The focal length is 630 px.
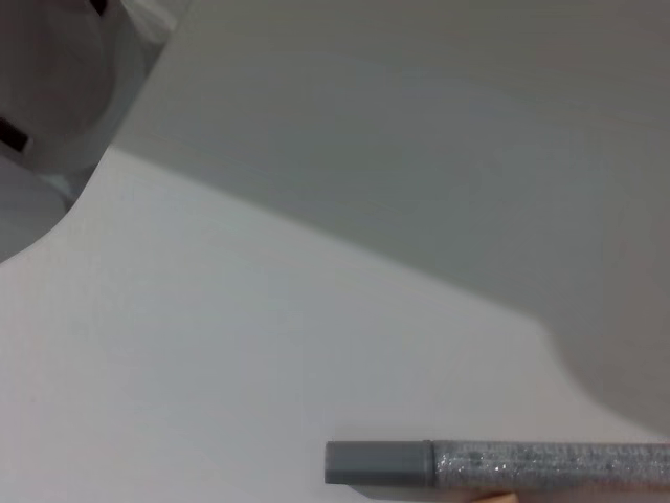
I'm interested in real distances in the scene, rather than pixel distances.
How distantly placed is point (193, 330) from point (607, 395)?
0.439 ft

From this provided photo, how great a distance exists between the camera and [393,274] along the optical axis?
0.210m

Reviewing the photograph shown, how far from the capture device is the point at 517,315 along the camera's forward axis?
0.677 ft

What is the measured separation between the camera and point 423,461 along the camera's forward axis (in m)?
0.189

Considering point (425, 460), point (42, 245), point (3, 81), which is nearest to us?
point (425, 460)

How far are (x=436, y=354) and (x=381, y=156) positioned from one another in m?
0.069

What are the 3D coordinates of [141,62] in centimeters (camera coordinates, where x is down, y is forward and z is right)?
(-20.4, 68.3, -21.4)

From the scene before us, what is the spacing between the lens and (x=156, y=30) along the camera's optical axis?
68.6cm

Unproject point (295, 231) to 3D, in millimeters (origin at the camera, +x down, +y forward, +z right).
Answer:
(-7, 214, -16)

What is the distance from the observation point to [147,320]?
20.9 cm

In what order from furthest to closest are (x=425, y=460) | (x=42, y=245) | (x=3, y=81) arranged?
(x=3, y=81) > (x=42, y=245) > (x=425, y=460)

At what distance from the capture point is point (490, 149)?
0.217 metres

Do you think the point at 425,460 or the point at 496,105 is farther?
the point at 496,105

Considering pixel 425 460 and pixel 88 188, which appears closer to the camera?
pixel 425 460

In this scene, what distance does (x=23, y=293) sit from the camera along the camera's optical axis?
212 mm

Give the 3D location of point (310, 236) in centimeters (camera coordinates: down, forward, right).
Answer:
(-0.6, 21.3, -1.1)

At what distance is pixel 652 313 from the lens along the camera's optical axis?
0.206m

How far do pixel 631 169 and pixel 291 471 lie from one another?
149mm

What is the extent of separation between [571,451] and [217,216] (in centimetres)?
13.5

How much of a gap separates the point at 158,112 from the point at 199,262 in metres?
0.056

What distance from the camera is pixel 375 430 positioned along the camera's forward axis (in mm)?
201

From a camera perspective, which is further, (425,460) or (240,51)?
(240,51)

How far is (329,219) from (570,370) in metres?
0.092
